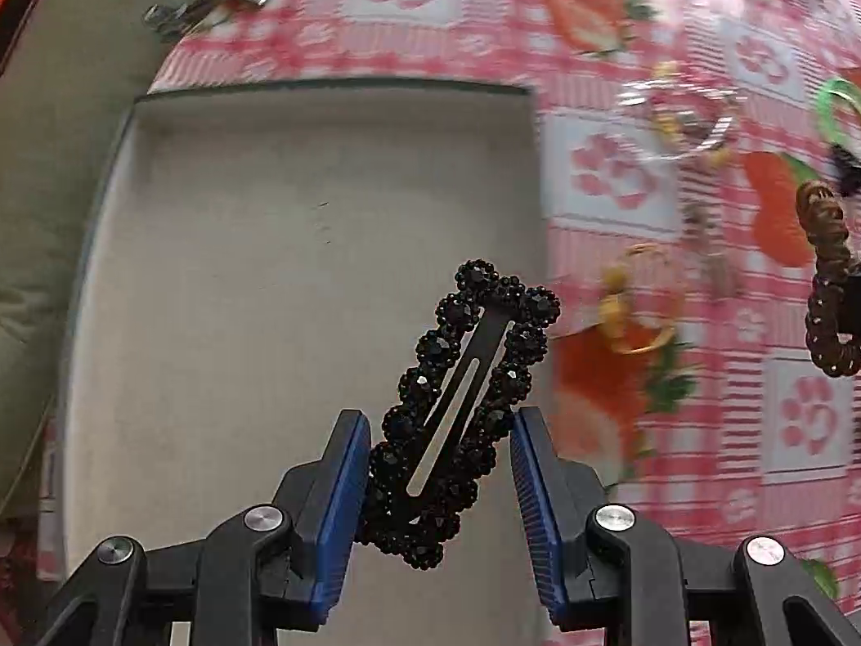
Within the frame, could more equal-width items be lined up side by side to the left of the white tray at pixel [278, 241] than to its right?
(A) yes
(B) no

B

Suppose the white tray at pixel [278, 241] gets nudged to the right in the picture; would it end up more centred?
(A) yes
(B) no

A

